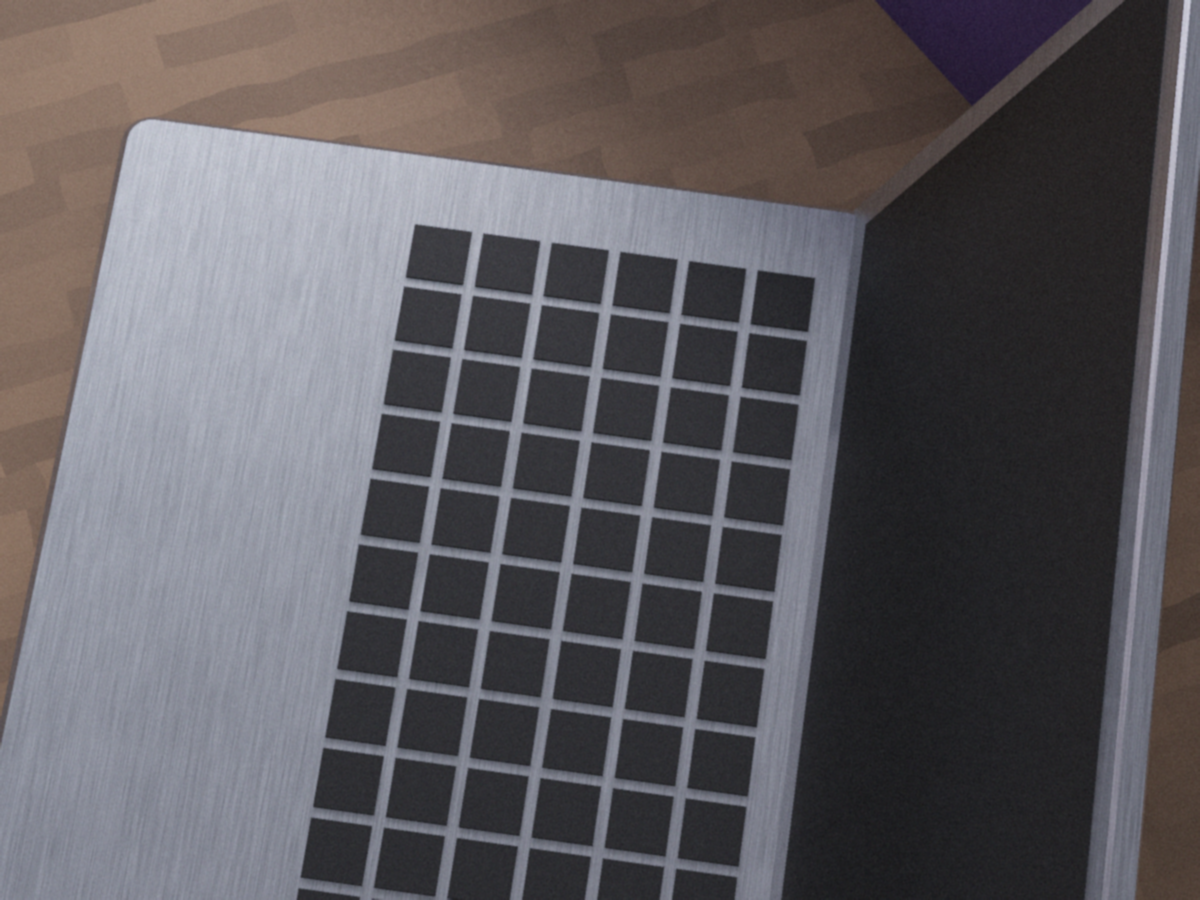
Query: Estimate the distance from the camera to the spot at (901, 259).
Result: 99.8 cm
Query: The spot at (458, 255) — depth?
Result: 103.4 cm
Query: If I'm looking through this camera, how far away is the spot at (75, 442)?
Result: 101.3 cm
Query: Distance of the spot at (526, 469) from the lens?
Result: 101.1 cm
Query: How far back from the lens is the spot at (277, 247)?
Result: 103.5 cm
Query: Quick one: depth of the spot at (112, 27)?
Result: 107.3 cm
Query: Quick check: how far is the spot at (373, 633) from the spot at (526, 469)?
Result: 6.1 cm
